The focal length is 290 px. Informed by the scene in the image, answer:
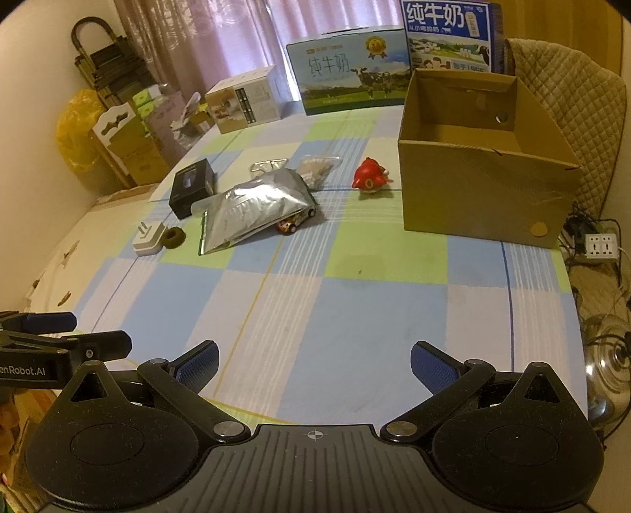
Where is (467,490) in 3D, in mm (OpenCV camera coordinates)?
(27, 38, 36)

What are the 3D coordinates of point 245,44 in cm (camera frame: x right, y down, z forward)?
(-39.6, -131.7, 128.8)

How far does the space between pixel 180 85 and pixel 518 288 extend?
84.58 inches

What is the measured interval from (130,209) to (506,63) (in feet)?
5.212

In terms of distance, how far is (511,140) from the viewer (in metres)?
0.446

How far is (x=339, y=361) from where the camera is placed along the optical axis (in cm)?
28.5

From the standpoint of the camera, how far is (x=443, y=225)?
341 mm

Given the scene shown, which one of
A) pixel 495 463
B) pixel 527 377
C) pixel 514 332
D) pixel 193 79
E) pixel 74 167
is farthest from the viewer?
pixel 193 79

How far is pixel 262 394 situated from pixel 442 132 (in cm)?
55.4

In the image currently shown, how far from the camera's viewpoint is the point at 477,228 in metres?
0.321

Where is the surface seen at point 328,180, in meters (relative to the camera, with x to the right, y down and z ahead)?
(0.024, -0.156, 0.481)

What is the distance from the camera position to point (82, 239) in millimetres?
1226

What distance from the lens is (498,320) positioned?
10.38 inches

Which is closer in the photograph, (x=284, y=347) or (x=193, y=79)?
(x=284, y=347)

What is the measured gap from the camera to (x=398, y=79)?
564 millimetres

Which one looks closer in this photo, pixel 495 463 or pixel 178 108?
pixel 495 463

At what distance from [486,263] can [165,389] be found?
34.4 centimetres

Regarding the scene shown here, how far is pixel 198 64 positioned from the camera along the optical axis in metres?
1.415

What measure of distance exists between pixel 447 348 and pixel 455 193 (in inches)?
6.65

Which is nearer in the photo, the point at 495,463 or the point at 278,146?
the point at 495,463

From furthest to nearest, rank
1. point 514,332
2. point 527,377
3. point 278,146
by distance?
point 278,146, point 514,332, point 527,377

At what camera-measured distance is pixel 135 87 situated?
4.815 ft

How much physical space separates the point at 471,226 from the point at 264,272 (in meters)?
0.270
